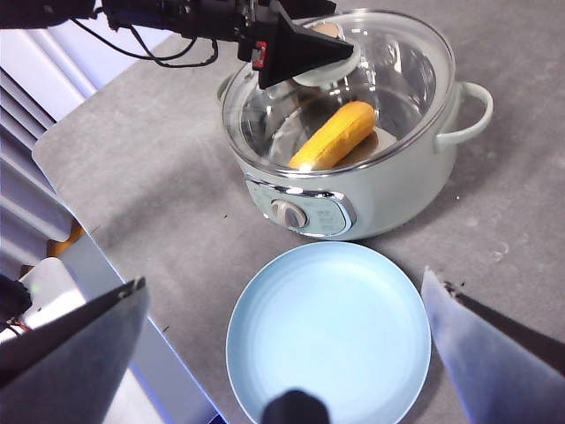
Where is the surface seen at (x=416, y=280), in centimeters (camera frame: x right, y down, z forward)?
(13.1, 7.2, 41.3)

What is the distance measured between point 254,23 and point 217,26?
0.107 feet

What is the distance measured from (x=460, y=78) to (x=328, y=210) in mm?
319

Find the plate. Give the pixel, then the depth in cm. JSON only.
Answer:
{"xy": [327, 331], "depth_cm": 40.4}

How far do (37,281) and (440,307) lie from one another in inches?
25.13

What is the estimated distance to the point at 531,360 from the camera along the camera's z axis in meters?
0.085

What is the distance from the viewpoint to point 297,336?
411 mm

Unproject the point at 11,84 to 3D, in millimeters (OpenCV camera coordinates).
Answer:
(-859, -391, 1232)

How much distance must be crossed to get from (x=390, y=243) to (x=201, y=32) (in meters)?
0.286

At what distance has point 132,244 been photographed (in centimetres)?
55.2

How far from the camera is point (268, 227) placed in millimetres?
504

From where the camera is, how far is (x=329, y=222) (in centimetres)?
39.3

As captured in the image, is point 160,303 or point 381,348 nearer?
point 381,348

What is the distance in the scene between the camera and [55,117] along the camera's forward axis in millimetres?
1364

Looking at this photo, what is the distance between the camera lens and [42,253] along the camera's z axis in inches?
59.28

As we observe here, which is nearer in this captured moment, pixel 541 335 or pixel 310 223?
pixel 541 335

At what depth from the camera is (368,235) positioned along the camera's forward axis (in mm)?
424

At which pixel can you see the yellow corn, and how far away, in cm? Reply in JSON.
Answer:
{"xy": [333, 134], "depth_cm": 44.4}

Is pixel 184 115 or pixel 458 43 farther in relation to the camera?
pixel 184 115

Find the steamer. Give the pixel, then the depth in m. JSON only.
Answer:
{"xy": [388, 202], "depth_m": 0.387}
